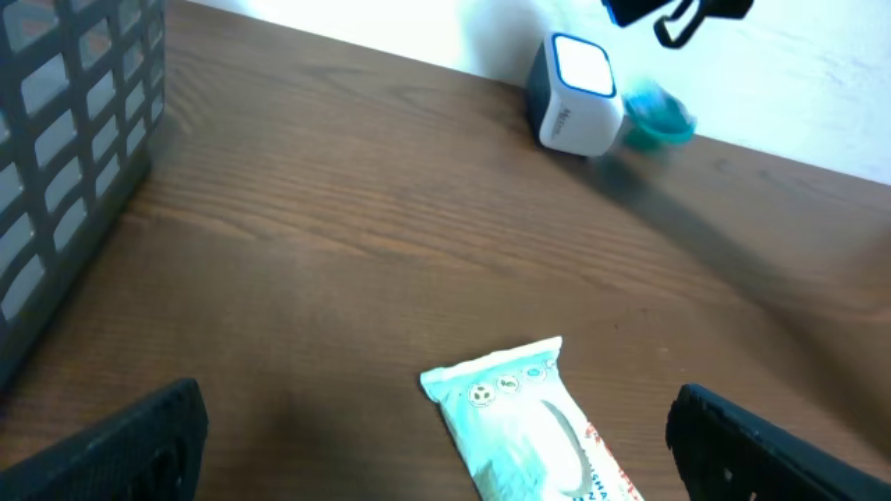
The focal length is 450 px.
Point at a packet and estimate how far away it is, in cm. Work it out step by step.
Pixel: (536, 454)
Edges: (468, 468), (580, 412)
Apparent size = √((580 − 468)² + (468 − 412)²) = 125 px
True size ≈ 6.2 cm
Depth = focal length × true size / apparent size = 450 × 6.2 / 125 = 22.3 cm
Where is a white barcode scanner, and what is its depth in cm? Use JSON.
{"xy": [574, 102], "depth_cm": 45.6}
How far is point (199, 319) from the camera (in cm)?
23.8
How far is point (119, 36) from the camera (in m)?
0.197
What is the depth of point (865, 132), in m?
0.702
